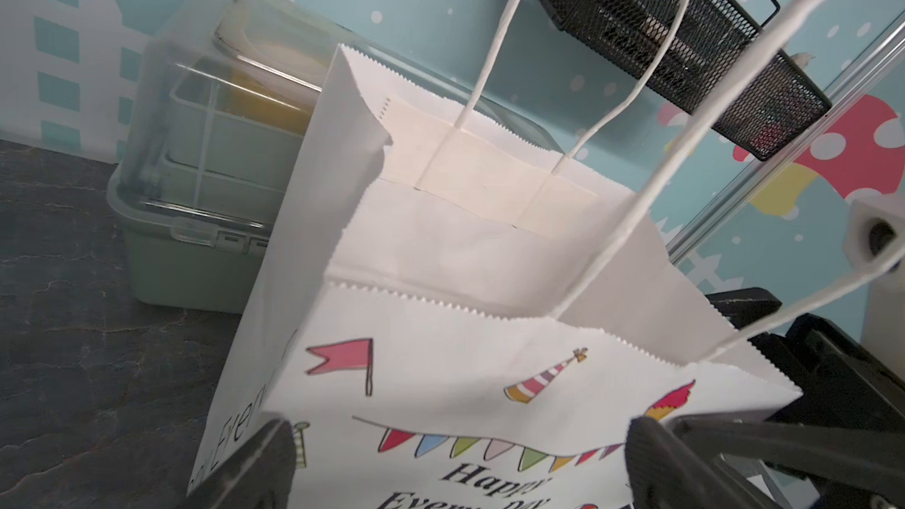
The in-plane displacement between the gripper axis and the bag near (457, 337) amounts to 1 mm right and 23 mm up.
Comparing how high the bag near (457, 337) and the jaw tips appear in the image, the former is higher.
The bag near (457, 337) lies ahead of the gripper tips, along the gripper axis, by 11 mm.
